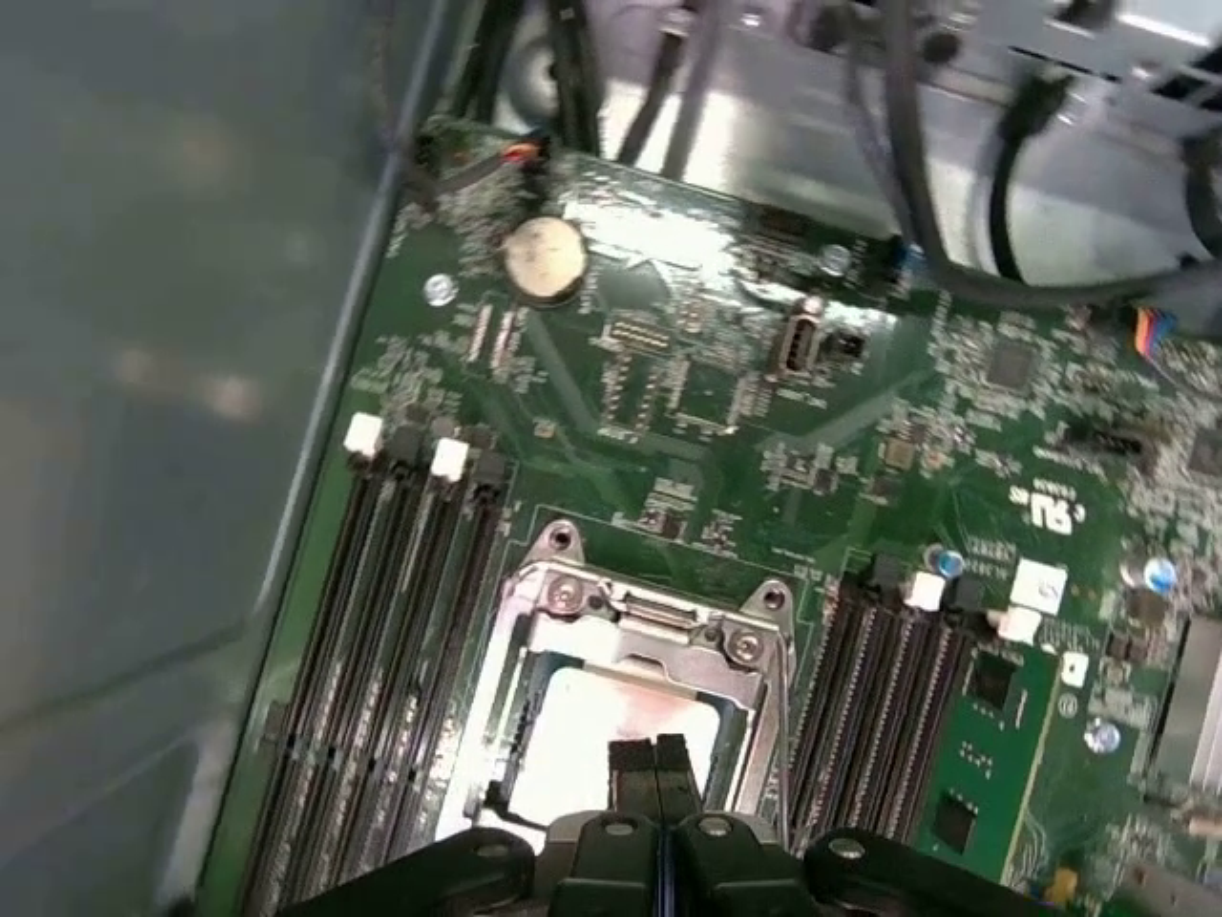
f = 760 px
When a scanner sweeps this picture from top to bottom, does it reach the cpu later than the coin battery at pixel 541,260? yes
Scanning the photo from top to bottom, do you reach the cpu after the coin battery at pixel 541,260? yes
